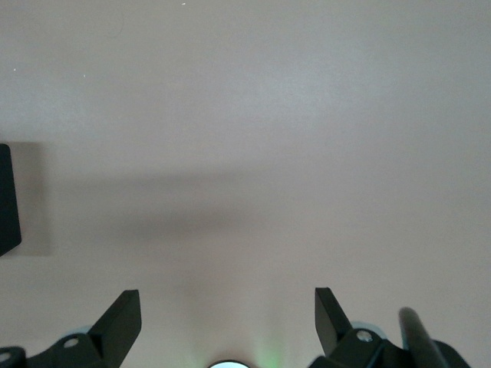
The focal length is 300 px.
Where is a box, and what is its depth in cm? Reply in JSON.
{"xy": [7, 199], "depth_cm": 60.2}
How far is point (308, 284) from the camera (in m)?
0.665
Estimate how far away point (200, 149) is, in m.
0.611
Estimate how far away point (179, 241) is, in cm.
64.9
